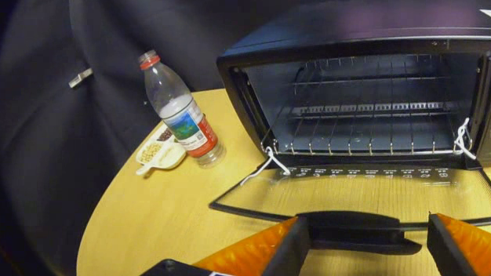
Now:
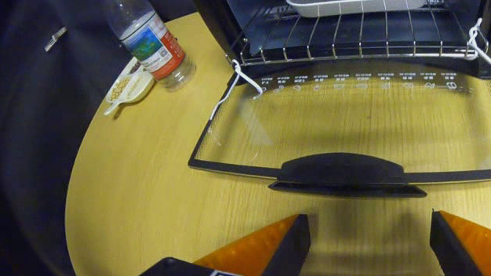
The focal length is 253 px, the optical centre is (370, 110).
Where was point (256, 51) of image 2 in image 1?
[285, 148]
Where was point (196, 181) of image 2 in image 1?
hidden
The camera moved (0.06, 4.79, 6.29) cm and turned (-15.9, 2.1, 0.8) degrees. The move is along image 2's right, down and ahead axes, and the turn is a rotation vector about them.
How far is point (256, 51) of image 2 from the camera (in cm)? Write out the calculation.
In image 1: (285, 148)
Lens distortion: too large to triangulate
Estimated depth ≈ 25.3 cm
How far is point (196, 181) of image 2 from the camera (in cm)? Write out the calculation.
In image 1: hidden, so can't triangulate
Estimated depth ≈ 20.1 cm
